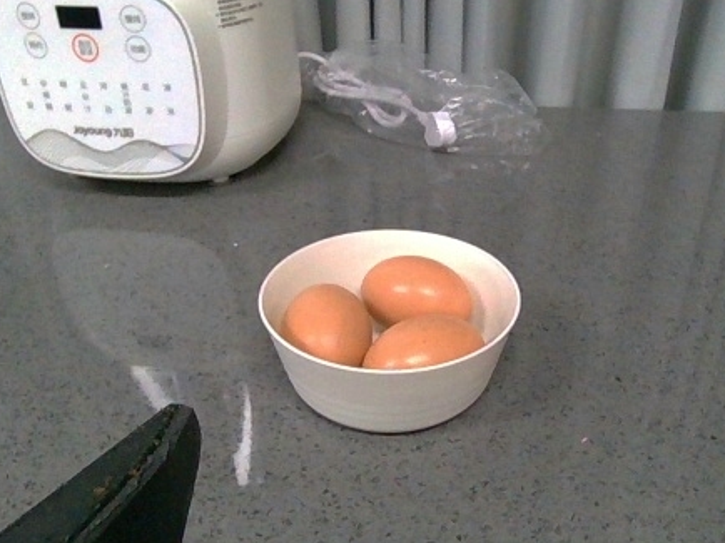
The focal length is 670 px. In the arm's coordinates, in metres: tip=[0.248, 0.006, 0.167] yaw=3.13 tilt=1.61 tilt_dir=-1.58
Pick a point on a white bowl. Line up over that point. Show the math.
White bowl: at (391, 381)
Spot straight below the gripper: below the picture
Gap right in the picture ≈ -0.014 m
Gap up in the picture ≈ 0.129 m
Picture right, in the arm's axes = (cos(yaw), sin(yaw)) = (cos(3.13), sin(3.13)) = (-1.000, 0.012)
Picture up, in the arm's axes = (-sin(yaw), cos(yaw)) = (-0.012, -1.000)
Move = gap right * picture right + gap up * picture up = -0.014 * (-1.000, 0.012) + 0.129 * (-0.012, -1.000) = (0.012, -0.129) m
Goal = tip + move = (0.248, 0.006) + (0.012, -0.129) = (0.260, -0.123) m
Distance to move = sqrt(0.012^2 + (-0.129)^2) = 0.130 m
Lined up to begin with (within 0.02 m)? 0.130 >= 0.02, so no
